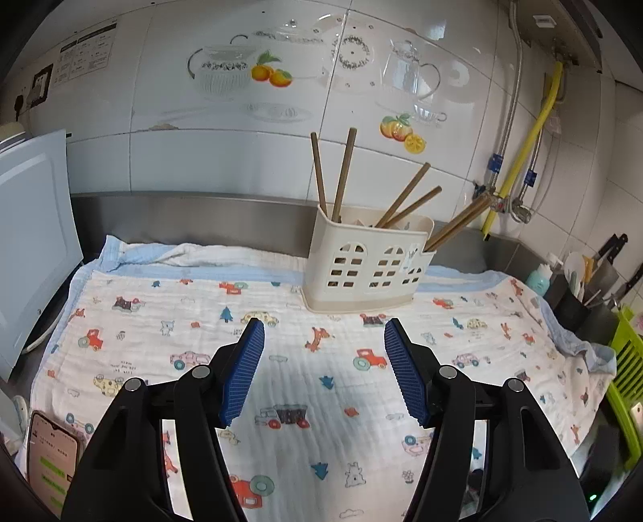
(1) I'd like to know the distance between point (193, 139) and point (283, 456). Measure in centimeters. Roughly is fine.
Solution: 44
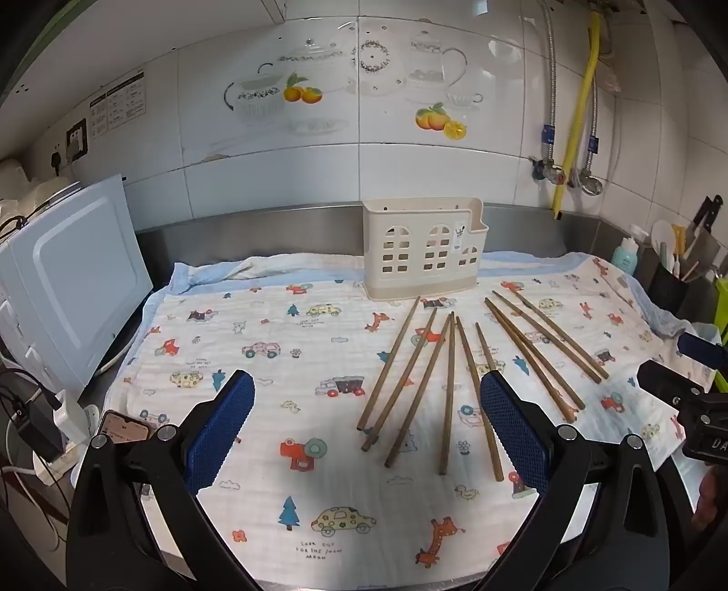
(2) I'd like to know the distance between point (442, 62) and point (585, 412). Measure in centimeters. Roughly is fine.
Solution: 58
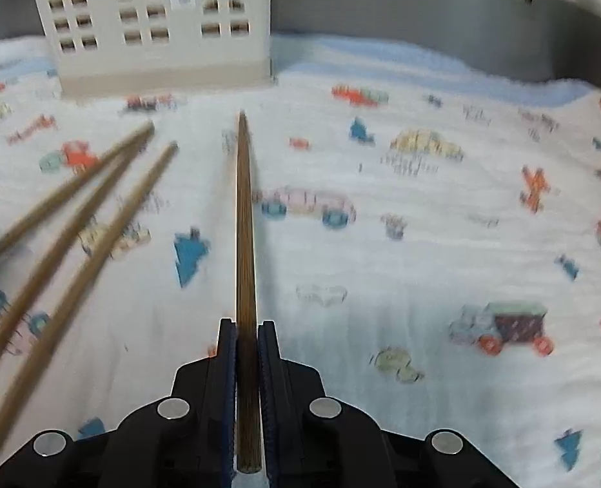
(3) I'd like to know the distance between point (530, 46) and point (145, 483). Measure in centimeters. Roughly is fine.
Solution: 50
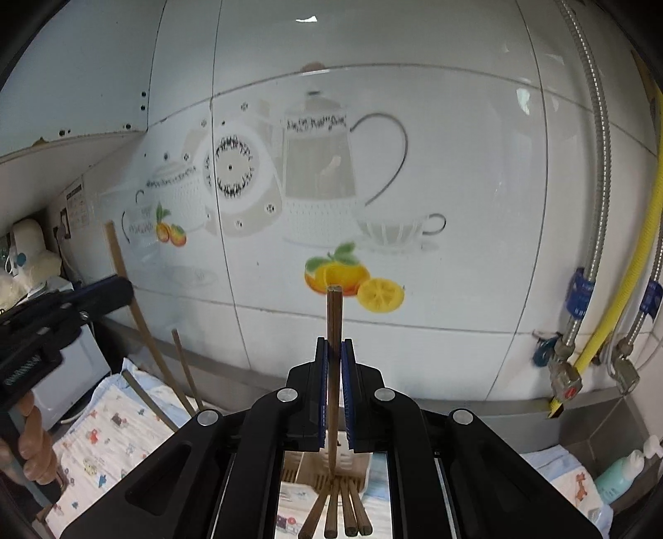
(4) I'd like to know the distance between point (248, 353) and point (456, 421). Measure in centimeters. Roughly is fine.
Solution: 32
